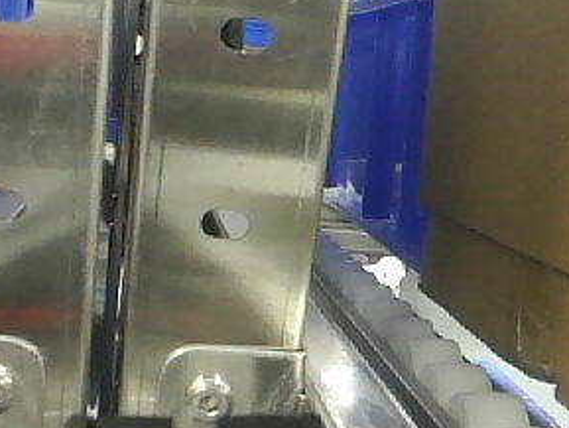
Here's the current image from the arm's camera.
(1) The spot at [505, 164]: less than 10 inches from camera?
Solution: No.
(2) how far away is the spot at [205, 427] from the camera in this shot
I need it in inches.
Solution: 10.2 inches.
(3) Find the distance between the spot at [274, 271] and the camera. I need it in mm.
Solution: 254 millimetres.
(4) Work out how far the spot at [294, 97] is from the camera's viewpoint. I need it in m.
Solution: 0.236 metres.
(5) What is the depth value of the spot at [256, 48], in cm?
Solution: 22.9 centimetres.
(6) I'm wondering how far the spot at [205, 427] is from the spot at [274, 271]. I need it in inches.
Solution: 1.8 inches.
